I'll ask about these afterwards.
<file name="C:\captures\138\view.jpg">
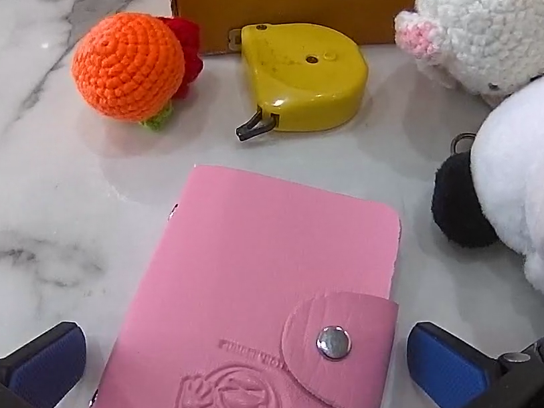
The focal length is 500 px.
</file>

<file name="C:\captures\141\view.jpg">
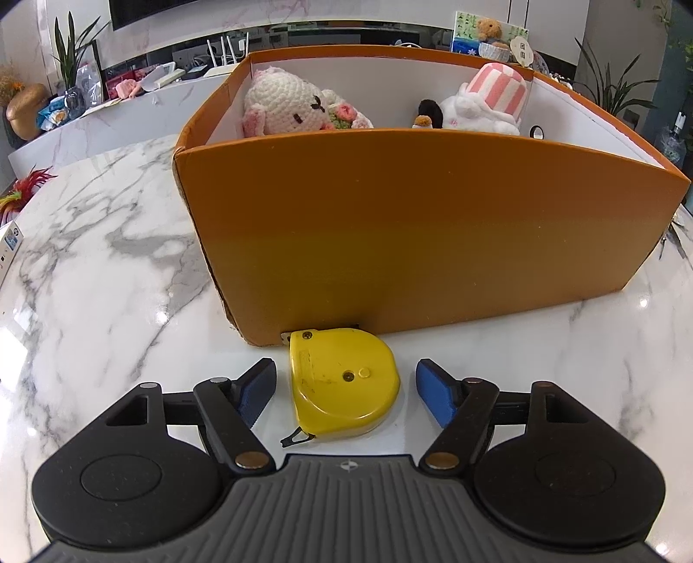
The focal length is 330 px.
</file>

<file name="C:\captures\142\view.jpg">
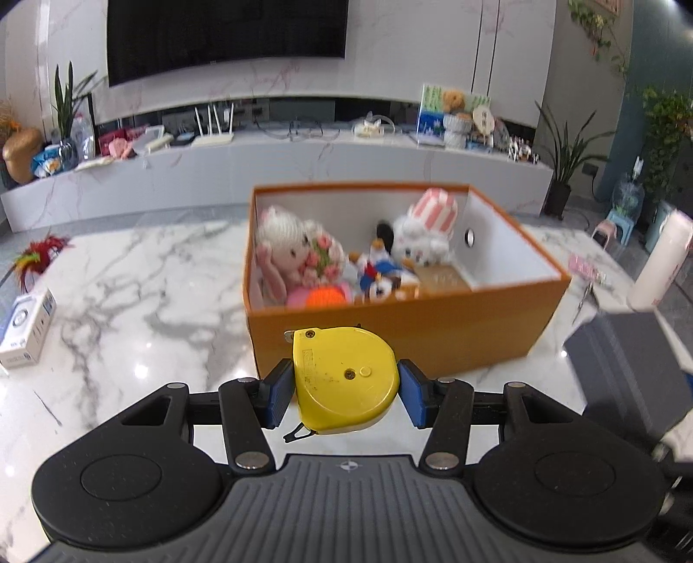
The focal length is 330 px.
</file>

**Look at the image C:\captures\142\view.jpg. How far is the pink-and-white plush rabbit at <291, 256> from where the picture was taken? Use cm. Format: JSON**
{"result_cm": 30.8}

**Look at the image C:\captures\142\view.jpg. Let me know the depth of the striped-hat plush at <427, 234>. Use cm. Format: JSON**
{"result_cm": 35.7}

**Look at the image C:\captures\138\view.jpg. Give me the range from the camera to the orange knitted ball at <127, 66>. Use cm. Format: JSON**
{"result_cm": 15.6}

